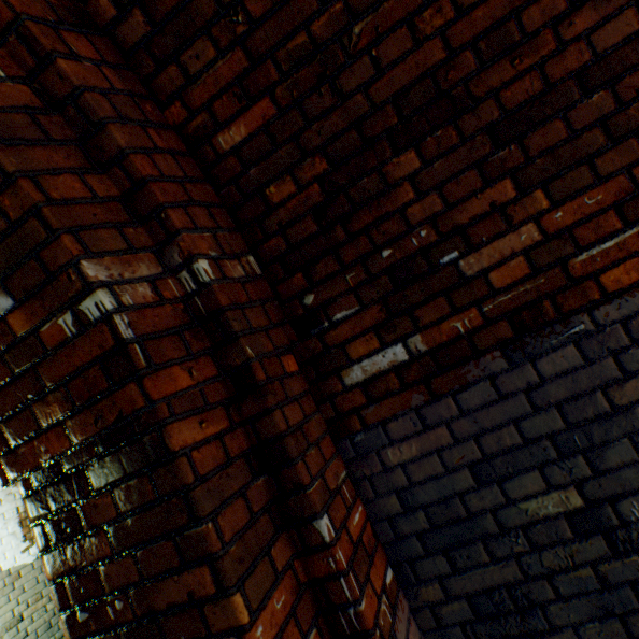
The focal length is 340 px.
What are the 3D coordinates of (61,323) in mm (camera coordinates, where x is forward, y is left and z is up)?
(999, 730, -13)

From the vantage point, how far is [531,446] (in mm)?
1257

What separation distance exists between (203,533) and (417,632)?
101 centimetres

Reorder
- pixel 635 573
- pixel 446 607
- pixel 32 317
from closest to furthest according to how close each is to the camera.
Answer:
1. pixel 32 317
2. pixel 635 573
3. pixel 446 607

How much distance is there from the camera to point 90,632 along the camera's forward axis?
3.38ft

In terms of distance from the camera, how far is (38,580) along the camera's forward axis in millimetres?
4490

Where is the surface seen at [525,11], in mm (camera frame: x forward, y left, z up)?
(1178, -703, 1048)

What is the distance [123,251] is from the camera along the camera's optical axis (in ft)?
3.55

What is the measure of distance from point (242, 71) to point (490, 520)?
1976 mm

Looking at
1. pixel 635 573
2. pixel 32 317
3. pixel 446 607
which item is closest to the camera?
pixel 32 317

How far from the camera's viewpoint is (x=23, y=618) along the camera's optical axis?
4.21m

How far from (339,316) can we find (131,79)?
1205 millimetres

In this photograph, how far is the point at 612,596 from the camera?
3.83ft

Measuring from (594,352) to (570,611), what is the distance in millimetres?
953

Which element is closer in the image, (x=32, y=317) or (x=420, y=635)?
(x=32, y=317)

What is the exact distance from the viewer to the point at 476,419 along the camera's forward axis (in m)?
1.32

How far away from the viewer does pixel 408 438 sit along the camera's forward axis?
140 cm

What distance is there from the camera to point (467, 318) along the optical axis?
1.33 meters

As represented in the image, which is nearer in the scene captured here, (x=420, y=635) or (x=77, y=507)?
(x=77, y=507)

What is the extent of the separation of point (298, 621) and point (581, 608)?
1.04 metres

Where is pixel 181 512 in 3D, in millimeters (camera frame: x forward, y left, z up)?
(938, 376, -528)

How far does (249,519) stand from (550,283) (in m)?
1.31

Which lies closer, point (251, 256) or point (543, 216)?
point (543, 216)
